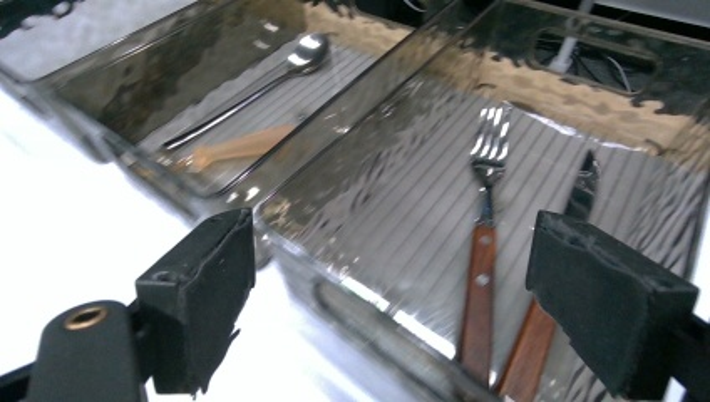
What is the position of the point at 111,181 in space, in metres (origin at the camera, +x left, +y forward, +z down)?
(0.187, 0.278, -0.015)

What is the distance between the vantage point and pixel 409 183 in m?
0.26

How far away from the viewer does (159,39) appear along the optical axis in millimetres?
278

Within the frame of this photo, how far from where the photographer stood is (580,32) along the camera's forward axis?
0.828ft

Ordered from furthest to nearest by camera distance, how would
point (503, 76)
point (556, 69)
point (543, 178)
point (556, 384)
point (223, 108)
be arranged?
point (223, 108) > point (503, 76) > point (556, 69) > point (543, 178) > point (556, 384)

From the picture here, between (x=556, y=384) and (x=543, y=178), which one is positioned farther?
(x=543, y=178)

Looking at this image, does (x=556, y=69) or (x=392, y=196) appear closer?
(x=392, y=196)

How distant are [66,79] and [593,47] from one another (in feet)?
1.19

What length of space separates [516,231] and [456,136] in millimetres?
92

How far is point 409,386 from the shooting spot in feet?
0.58

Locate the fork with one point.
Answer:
[483,243]

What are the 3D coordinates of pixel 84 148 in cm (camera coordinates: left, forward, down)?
(21.3, 28.5, -4.2)

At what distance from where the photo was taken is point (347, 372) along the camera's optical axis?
0.612 feet

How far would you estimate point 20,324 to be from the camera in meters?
0.21

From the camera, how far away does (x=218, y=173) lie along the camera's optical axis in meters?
0.28

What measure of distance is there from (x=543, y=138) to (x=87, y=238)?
0.34 meters

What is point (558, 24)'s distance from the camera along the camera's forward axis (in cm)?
25.8

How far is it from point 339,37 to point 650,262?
0.38 m
